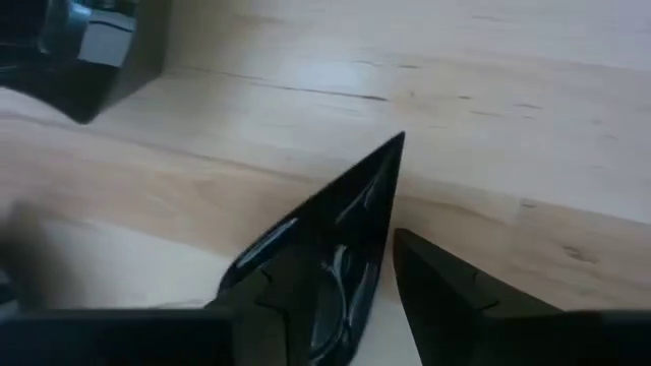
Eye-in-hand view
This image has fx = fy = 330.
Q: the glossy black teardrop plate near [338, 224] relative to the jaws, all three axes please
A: Left: 7 mm, up: 7 mm, back: 3 mm.
